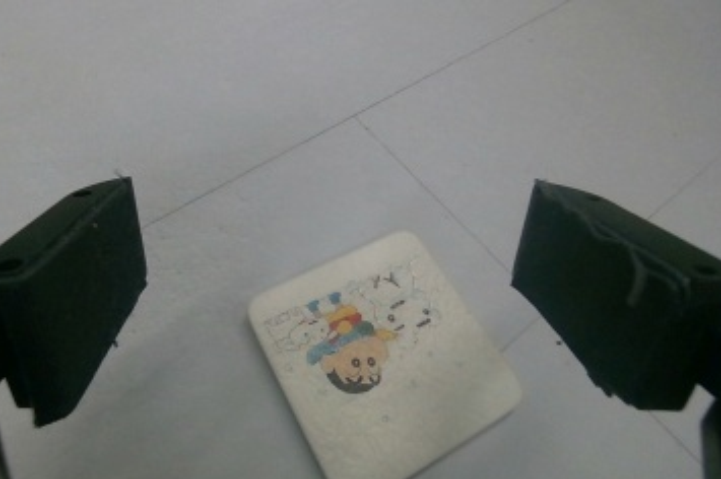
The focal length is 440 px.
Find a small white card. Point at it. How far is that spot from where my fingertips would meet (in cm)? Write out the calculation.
Where the fingertips would meet: at (320, 224), depth ≈ 10.8 cm
Small white card: at (384, 366), depth ≈ 11.9 cm
Forward = object depth − fingertip depth = 11.9 − 10.8 = 1.1 cm
Right of the fingertips ≈ 1.8 cm
Down from the fingertips ≈ 3.8 cm
Total distance = √(forward² + right² + down²) = √(1.1² + 1.8² + 3.8²) = 4.3 cm
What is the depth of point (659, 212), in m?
0.154
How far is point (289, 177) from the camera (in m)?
0.151
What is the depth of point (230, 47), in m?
0.179
